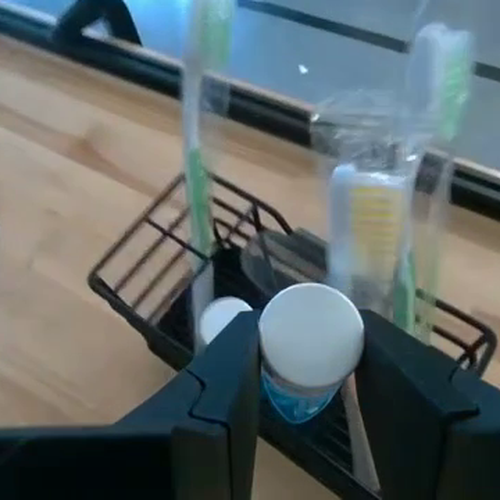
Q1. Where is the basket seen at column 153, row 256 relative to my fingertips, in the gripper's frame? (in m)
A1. Left: 0.091 metres, down: 0.059 metres and forward: 0.194 metres

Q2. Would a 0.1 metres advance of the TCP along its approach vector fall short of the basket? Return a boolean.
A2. True

